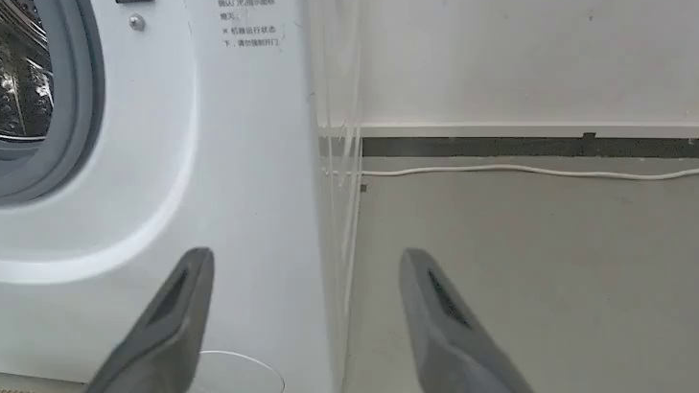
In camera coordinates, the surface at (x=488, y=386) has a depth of 7.6 cm.
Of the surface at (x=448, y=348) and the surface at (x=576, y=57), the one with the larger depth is the surface at (x=576, y=57).
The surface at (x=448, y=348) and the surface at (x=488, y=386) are 1.0 cm apart.
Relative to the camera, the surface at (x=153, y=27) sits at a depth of 26.5 cm.
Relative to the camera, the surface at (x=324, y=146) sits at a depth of 31.5 cm.
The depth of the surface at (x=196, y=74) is 26.0 cm.
